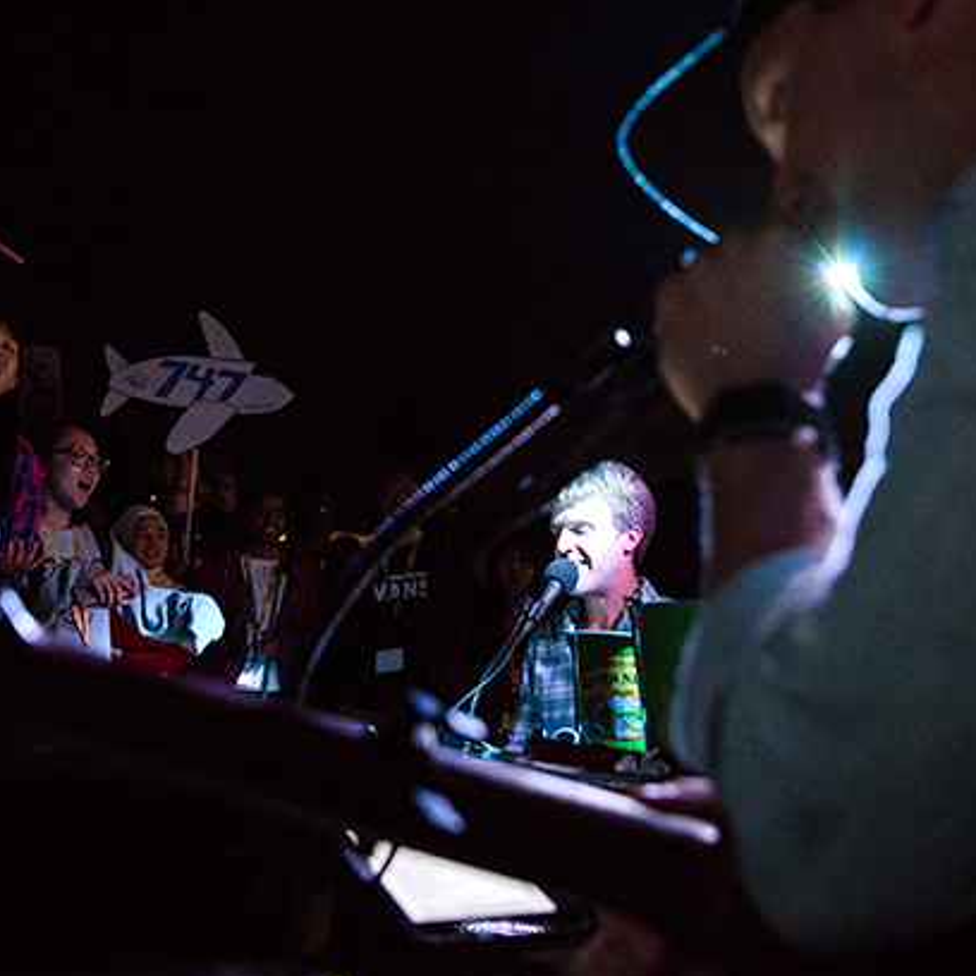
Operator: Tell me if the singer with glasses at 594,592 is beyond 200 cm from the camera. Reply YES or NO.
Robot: YES.
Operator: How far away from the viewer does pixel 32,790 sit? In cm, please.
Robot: 116.8 cm.
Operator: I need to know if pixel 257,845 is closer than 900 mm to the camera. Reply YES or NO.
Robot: NO.
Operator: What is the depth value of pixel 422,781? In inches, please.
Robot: 38.3 in.
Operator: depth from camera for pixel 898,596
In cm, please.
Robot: 73.0 cm.
